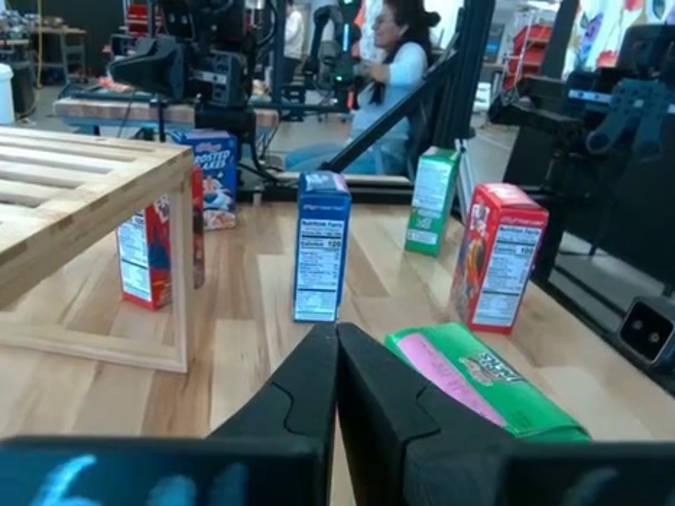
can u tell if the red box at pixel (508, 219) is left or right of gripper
Right.
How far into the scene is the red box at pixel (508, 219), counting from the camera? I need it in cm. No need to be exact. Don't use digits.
Thirty-nine centimetres.
